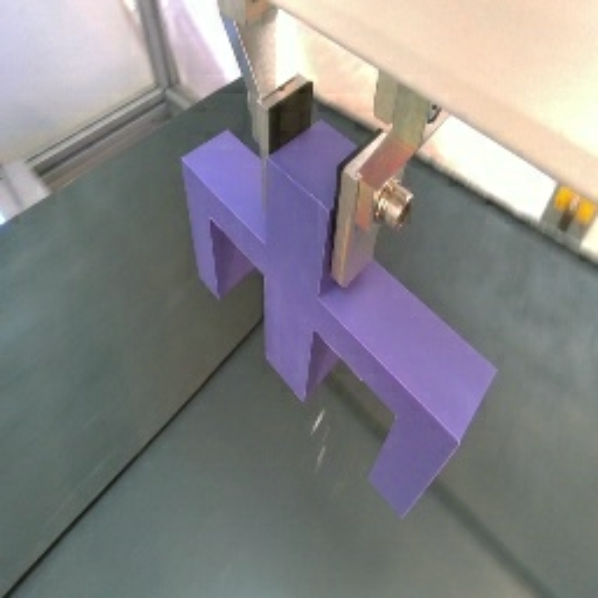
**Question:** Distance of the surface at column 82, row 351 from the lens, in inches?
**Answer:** about 14.0 in

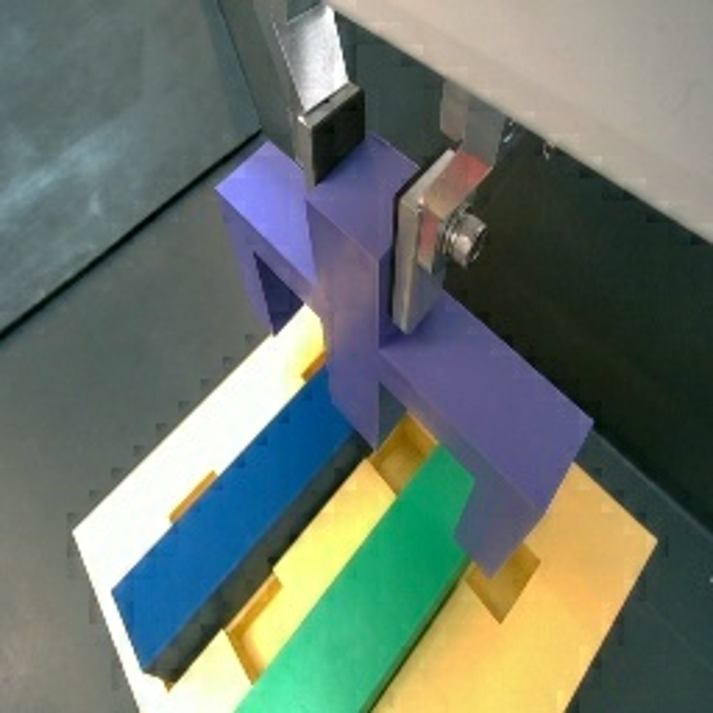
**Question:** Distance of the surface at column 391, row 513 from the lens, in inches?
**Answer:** about 8.4 in

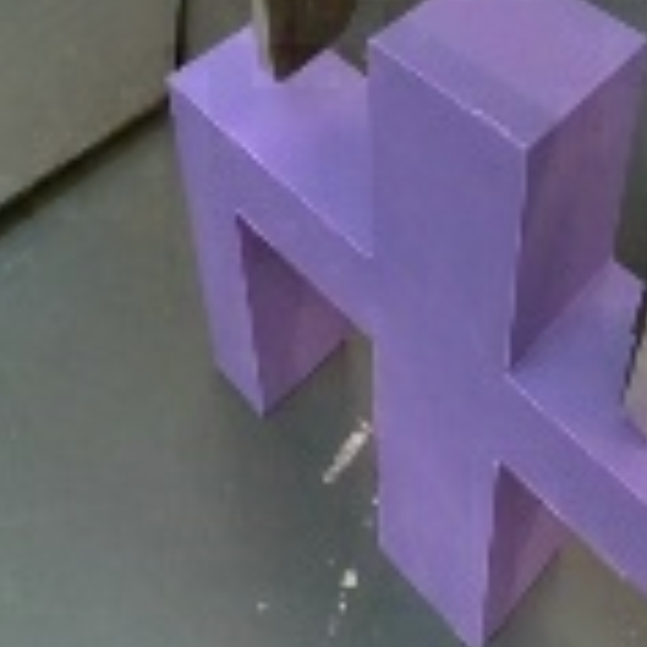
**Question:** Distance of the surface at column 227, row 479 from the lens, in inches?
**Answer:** about 8.5 in

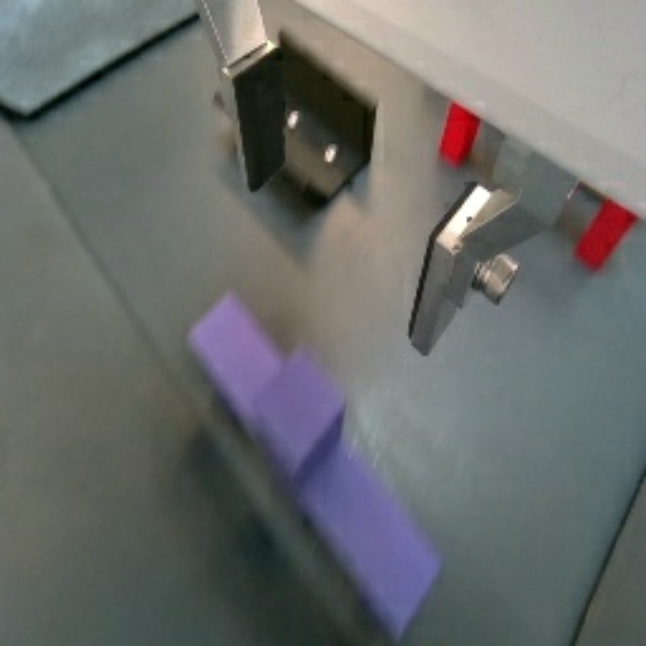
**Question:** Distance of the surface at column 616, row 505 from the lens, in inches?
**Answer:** about 9.9 in

